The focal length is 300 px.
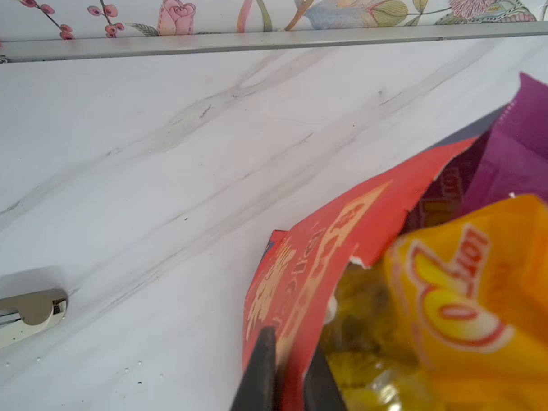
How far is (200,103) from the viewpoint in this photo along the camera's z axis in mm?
371

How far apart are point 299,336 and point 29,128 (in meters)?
0.40

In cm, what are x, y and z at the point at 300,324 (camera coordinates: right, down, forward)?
(0.8, 3.1, 8.8)

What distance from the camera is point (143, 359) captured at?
31.1 centimetres

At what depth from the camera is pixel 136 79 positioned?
1.217 ft

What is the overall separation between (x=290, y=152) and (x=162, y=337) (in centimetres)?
22.7

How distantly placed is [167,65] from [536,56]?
0.55 m

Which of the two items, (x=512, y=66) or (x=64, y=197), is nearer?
(x=64, y=197)

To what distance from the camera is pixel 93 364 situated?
30.7 cm

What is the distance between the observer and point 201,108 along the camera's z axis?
37.0cm

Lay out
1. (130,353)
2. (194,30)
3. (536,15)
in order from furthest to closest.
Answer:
(536,15) → (194,30) → (130,353)

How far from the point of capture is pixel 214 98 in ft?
1.23

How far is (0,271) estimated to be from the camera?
1.037 ft

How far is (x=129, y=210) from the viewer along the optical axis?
338 millimetres

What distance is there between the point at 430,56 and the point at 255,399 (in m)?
0.49

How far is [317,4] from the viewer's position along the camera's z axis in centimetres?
39.1

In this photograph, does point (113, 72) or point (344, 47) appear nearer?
point (113, 72)

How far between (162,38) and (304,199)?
277 mm

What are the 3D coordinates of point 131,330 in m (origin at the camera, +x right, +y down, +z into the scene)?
(-0.138, 0.111, 0.315)

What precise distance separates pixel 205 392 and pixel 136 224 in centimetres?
17.0

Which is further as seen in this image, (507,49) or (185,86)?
(507,49)

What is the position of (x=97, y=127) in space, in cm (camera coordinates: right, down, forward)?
(-20.3, -8.6, 35.4)

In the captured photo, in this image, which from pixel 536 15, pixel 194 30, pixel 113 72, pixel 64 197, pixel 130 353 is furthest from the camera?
pixel 536 15
